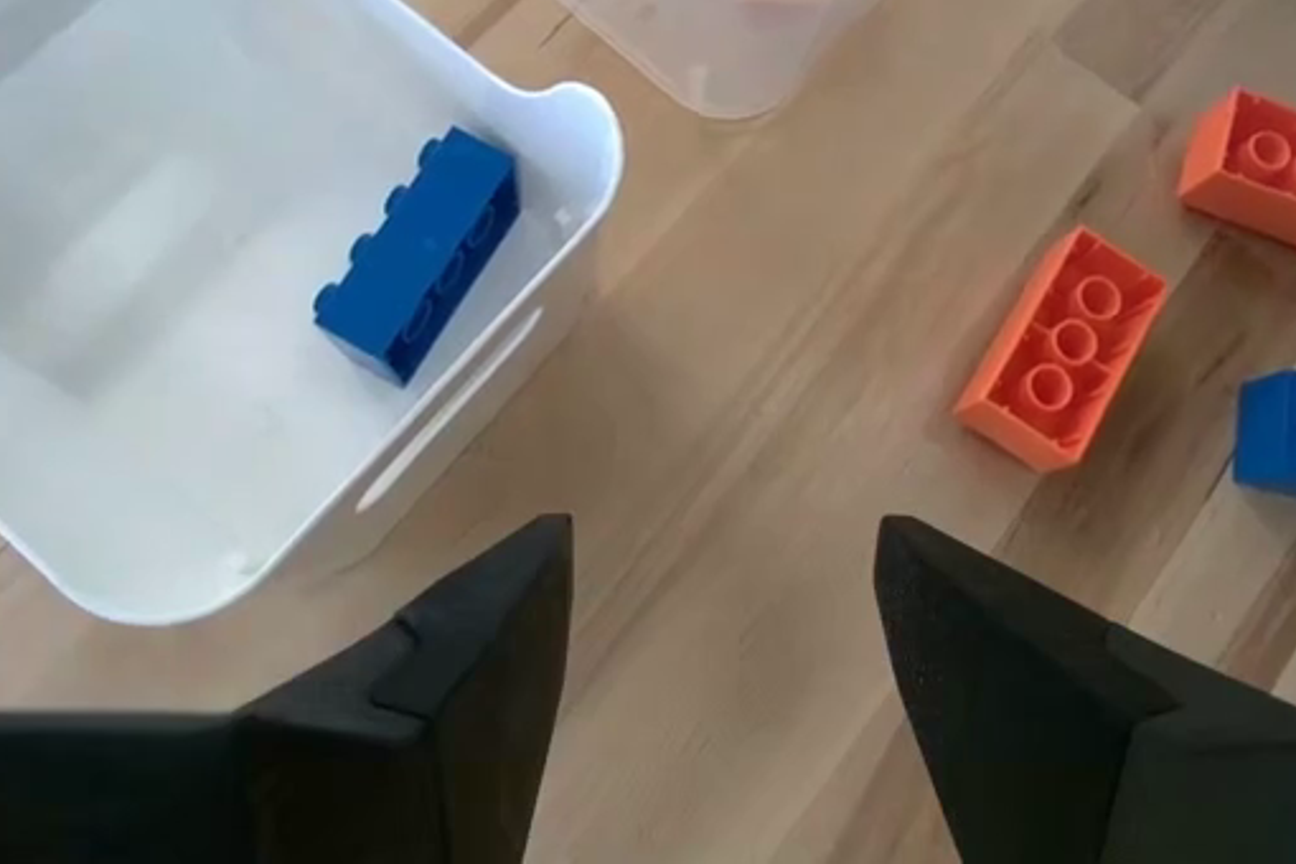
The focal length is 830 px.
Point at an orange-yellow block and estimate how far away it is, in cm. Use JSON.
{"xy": [1287, 176], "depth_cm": 25.2}
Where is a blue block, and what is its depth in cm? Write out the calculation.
Pixel: (384, 308)
Opposite edges: (354, 350), (496, 149)
Span in the image = √((496 - 354)² + (350 - 149)²) = 246 px
Real span ≈ 6.5 cm
Distance from the camera = focal length × real span / span in the image = 830 × 6.5 / 246 = 21.9 cm
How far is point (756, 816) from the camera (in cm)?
21.9
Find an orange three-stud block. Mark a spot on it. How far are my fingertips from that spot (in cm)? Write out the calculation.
Where the fingertips would meet: at (740, 558), depth ≈ 11.0 cm
Orange three-stud block: at (1050, 372), depth ≈ 23.0 cm
Forward = object depth - fingertip depth = 23.0 - 11.0 = 12.0 cm
Right of the fingertips ≈ 9.8 cm
Down from the fingertips ≈ -3.1 cm
Total distance = √(forward² + right² + down²) = √(12.0² + 9.8² + (-3.1)²) = 15.8 cm
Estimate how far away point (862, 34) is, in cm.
27.2
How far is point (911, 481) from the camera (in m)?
0.241
